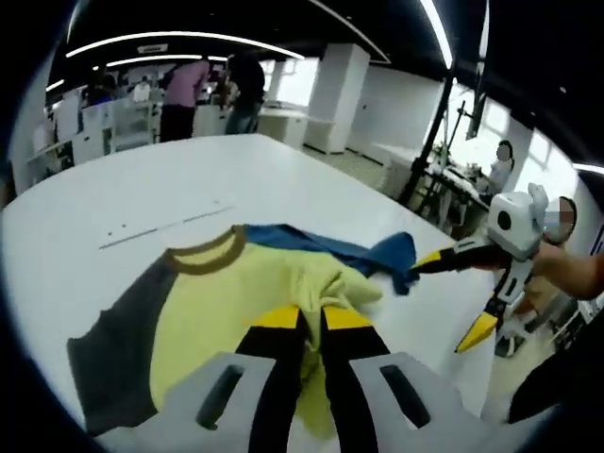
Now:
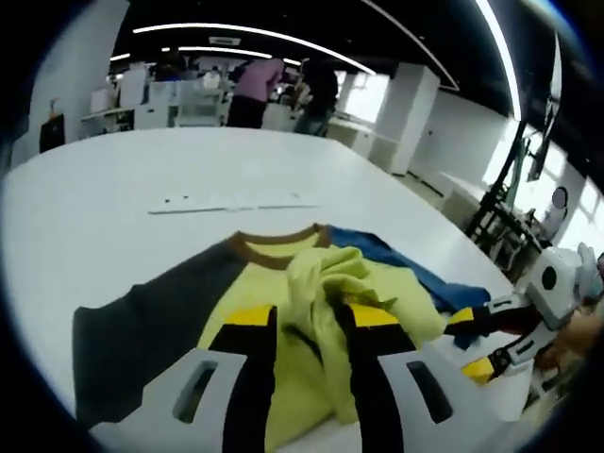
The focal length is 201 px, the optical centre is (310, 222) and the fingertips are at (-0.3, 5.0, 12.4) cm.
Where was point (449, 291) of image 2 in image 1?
[377, 257]
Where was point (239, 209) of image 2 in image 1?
[167, 227]
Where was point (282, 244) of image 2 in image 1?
[204, 251]
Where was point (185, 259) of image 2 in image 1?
[134, 280]
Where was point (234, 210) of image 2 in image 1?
[164, 228]
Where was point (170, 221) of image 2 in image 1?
[114, 251]
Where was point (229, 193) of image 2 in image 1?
[163, 211]
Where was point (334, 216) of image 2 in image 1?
[257, 213]
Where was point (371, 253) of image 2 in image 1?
[286, 243]
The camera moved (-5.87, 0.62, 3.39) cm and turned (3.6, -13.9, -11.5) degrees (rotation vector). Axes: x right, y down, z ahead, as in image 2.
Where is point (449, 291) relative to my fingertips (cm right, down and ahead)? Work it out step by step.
Match in image 1: (377, 257)
Lens distortion: too large to triangulate
Depth by eye ≈ 24.0 cm
Right of the camera ≈ 21.3 cm
Down from the camera ≈ 10.5 cm
Offset = (right, down, depth) − fingertips = (21.3, 10.5, 24.0) − (-0.3, 5.0, 12.4) = (21.6, 5.5, 11.6) cm
Between the fingers? no
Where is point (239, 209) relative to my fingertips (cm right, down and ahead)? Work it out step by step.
Match in image 1: (167, 227)
Lens distortion: too large to triangulate
Depth by eye ≈ 29.7 cm
Right of the camera ≈ -11.1 cm
Down from the camera ≈ -1.9 cm
Offset = (right, down, depth) − fingertips = (-11.1, -1.9, 29.7) − (-0.3, 5.0, 12.4) = (-10.8, -6.9, 17.3) cm
Between the fingers? no
